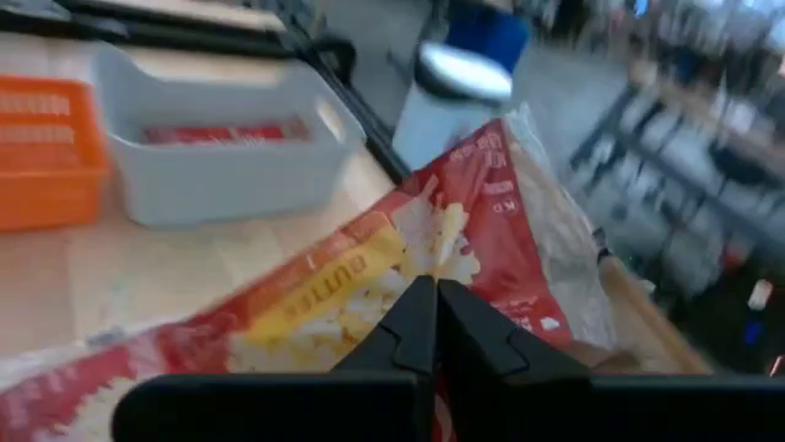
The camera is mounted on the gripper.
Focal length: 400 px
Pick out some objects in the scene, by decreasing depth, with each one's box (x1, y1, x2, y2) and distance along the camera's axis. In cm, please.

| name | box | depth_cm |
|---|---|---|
| white trash bin | [392, 42, 511, 171] | 155.9 |
| red snack package | [145, 117, 309, 146] | 43.3 |
| orange plastic basket | [0, 76, 108, 230] | 30.6 |
| gray plastic basket | [93, 44, 364, 226] | 27.8 |
| red snack package | [0, 120, 573, 442] | 12.2 |

